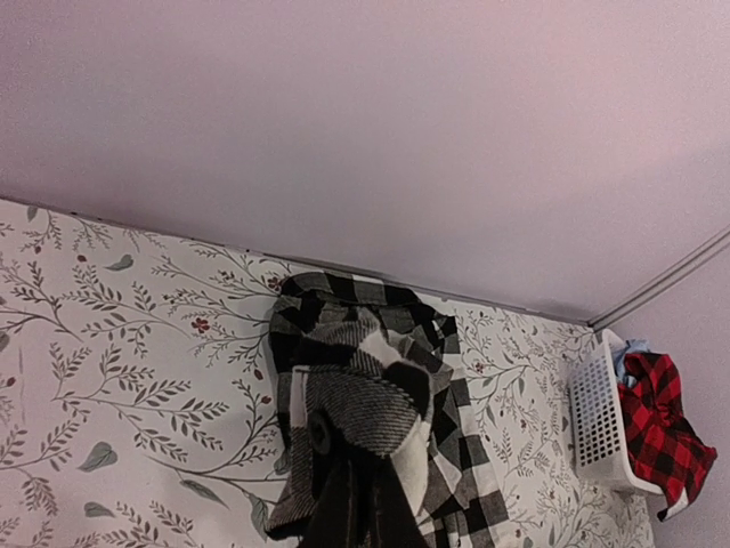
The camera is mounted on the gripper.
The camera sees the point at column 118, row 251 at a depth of 30.4 centimetres.
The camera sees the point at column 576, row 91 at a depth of 28.6 centimetres.
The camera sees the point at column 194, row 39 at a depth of 21.0 centimetres.
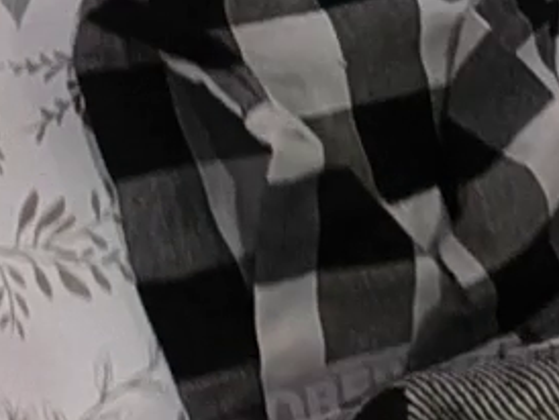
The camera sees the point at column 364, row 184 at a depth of 24.8 centimetres.
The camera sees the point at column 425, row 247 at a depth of 25.6 centimetres.
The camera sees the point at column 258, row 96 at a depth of 23.1 centimetres.
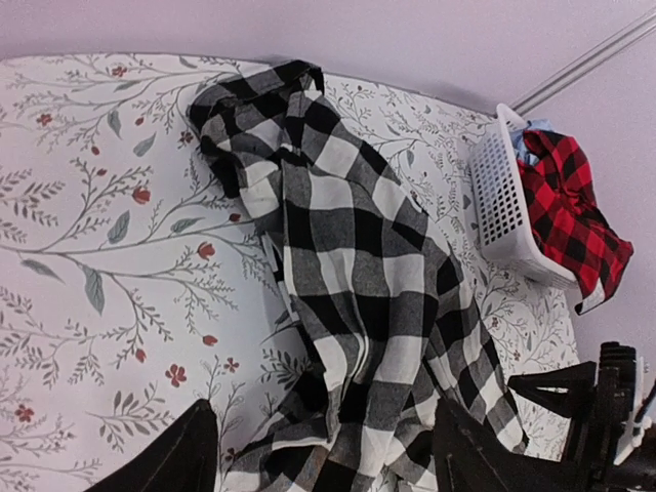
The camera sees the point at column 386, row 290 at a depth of 30.5 centimetres.
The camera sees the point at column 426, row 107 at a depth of 53.4 centimetres.
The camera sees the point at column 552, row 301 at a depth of 56.4 centimetres.
